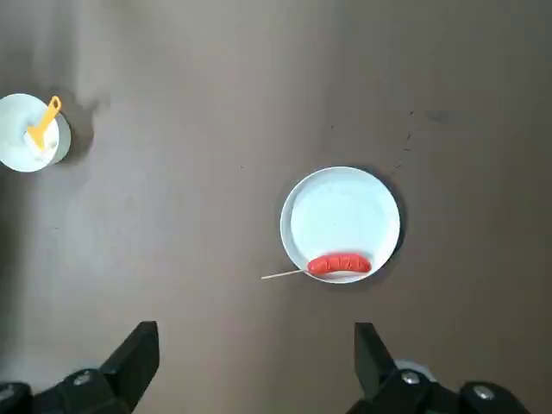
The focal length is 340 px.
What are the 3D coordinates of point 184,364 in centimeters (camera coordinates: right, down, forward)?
(-16.5, 27.7, 58.9)

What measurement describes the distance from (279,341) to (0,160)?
1.752 feet

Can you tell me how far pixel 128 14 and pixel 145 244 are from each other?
37.1 centimetres

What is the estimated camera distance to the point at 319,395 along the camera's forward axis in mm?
574

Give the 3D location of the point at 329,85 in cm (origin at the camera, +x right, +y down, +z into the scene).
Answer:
(8.1, -18.8, 51.0)

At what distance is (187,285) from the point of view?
0.570 metres

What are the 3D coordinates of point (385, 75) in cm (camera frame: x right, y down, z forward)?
(16.4, -20.1, 50.1)

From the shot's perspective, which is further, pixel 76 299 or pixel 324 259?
pixel 76 299

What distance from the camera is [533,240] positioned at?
0.513 metres

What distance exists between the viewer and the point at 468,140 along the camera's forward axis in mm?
503

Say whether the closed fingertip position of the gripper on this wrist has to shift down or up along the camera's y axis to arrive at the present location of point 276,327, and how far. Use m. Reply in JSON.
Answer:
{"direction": "down", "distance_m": 0.147}

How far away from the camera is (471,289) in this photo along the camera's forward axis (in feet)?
1.740

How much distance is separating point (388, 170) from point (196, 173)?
306 mm

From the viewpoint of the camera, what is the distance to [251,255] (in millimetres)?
554

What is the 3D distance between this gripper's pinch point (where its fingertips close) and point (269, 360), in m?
0.468

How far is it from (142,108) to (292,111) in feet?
0.797

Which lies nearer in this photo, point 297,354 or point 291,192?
point 291,192

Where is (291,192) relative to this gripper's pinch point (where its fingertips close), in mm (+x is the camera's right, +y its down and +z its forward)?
(30, -79, 362)

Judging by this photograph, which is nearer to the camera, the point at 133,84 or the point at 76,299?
the point at 133,84

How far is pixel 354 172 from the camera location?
51.0 cm

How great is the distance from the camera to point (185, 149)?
54.1 cm

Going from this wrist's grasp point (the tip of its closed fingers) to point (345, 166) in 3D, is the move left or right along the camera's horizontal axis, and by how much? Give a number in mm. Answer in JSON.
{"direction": "right", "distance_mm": 115}

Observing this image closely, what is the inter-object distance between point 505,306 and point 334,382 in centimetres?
30.5

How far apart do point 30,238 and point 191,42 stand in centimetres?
43.9

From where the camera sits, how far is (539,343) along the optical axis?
0.531 m
